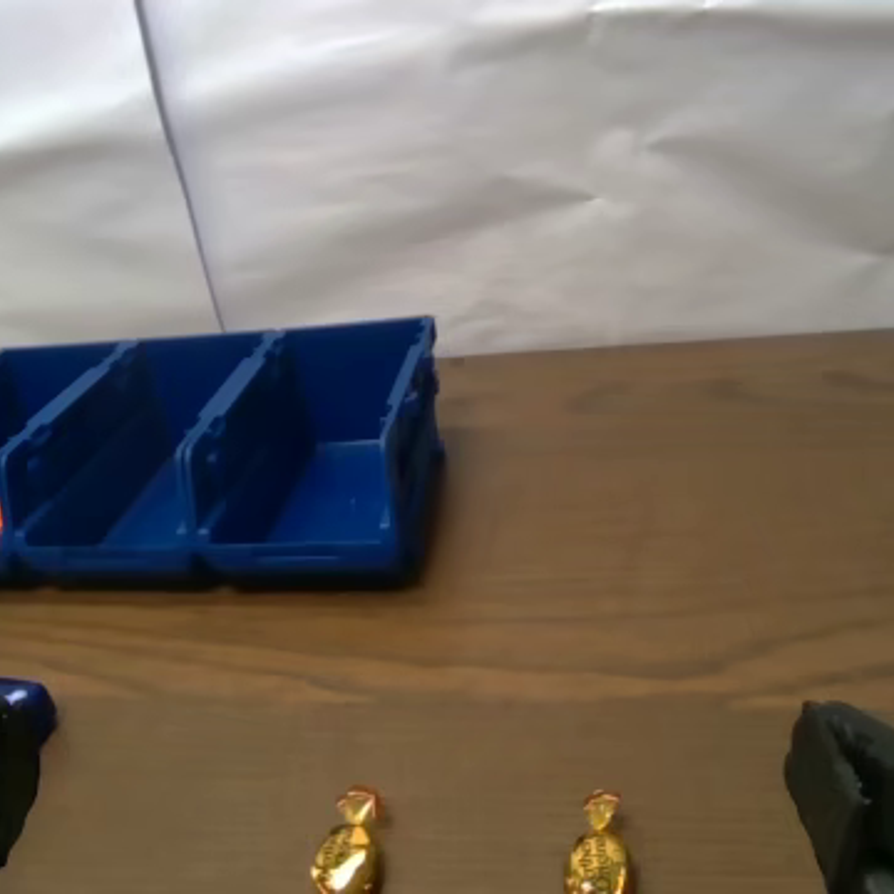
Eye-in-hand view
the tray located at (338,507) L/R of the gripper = Left.
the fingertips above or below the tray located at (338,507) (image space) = Below.
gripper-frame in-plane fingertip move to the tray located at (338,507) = Left 0.052 m / down 0.170 m.
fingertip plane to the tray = 0.315 m.
